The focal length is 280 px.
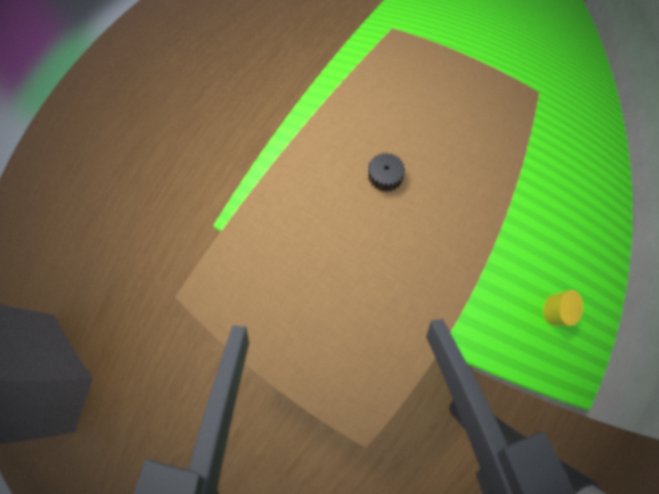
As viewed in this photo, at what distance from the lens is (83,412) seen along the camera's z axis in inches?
37.50

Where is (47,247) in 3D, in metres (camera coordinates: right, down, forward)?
(-1.963, 0.076, 1.257)

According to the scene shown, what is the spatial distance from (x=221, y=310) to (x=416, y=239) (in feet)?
0.865

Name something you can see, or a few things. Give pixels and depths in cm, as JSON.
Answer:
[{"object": "gear", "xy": [385, 171], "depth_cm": 33.6}, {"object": "cylinder", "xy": [564, 308], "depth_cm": 25.3}]

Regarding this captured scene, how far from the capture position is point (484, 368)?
0.287 meters

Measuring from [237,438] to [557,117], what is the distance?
1348 millimetres

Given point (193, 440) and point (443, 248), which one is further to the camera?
point (193, 440)

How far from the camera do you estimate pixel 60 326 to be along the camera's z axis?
109.6cm

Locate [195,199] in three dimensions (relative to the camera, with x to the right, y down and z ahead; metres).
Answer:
(-0.603, -0.205, 1.158)

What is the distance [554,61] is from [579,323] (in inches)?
21.15

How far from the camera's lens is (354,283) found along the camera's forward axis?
33.3cm

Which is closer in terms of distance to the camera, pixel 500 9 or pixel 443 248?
pixel 443 248

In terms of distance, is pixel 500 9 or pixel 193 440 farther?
pixel 193 440

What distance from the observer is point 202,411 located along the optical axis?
0.925 metres

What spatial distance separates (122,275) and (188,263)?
419 millimetres

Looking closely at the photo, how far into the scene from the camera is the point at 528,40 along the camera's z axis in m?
0.401

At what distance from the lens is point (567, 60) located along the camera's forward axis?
378 mm

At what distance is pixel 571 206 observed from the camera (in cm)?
31.4
